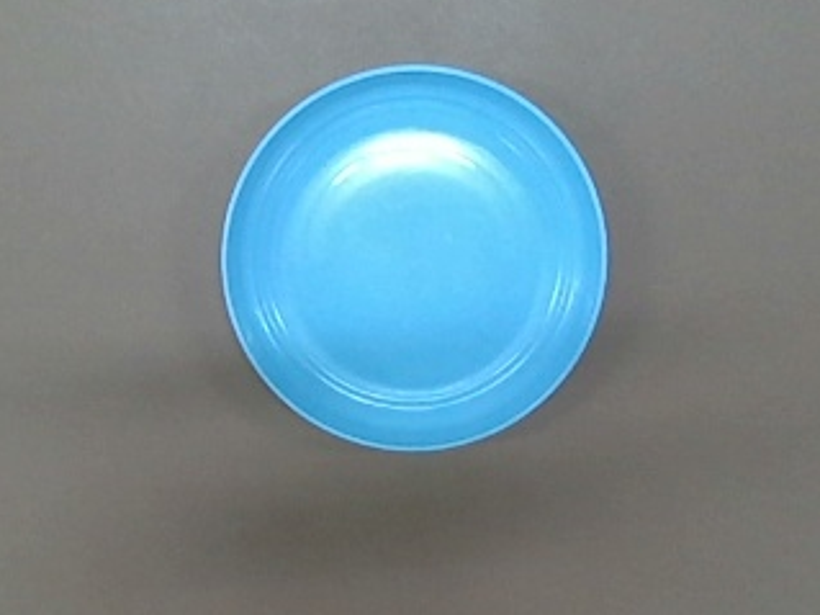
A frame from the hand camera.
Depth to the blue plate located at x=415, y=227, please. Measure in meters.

0.523m.

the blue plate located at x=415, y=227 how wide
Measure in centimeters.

19.4cm.

